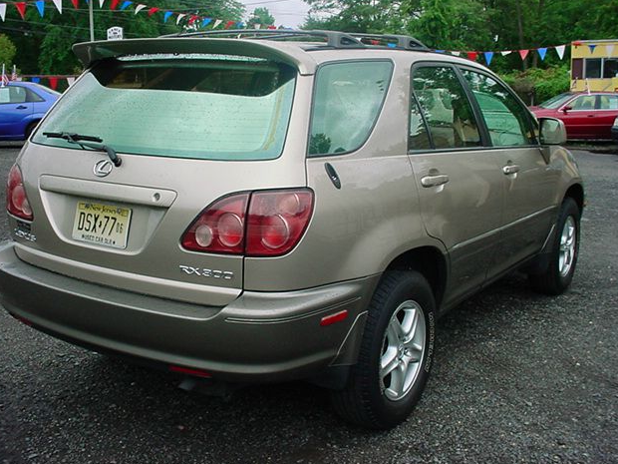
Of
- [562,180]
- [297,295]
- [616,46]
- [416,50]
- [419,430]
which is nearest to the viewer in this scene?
[297,295]

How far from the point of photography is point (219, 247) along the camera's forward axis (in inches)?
97.3

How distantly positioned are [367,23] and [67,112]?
55034 mm

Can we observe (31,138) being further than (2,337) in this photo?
No

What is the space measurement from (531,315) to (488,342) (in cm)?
67

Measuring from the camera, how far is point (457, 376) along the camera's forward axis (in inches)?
144

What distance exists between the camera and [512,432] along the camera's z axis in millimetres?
3069

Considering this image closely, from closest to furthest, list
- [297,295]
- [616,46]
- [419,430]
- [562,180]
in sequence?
[297,295]
[419,430]
[562,180]
[616,46]

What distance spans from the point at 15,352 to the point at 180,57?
6.76 ft

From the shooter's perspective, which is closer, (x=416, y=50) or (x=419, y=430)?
(x=419, y=430)

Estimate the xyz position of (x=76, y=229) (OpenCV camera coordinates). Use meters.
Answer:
(-0.94, -0.01, 2.78)

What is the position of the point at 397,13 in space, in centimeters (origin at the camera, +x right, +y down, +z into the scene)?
(653, -1617, 5123)

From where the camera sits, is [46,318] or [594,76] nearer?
[46,318]

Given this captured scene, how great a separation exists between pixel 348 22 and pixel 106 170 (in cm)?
5633

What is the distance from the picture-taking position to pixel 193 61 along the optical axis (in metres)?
2.89

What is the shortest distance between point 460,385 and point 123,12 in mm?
50901

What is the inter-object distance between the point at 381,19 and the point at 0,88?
4342 centimetres

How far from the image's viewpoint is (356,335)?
275 cm

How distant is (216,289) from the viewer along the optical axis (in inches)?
97.6

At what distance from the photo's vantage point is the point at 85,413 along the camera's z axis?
10.5ft

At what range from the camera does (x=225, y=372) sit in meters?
2.50

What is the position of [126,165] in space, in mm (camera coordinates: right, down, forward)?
(-705, -258, 2668)

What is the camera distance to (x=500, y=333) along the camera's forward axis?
432 centimetres
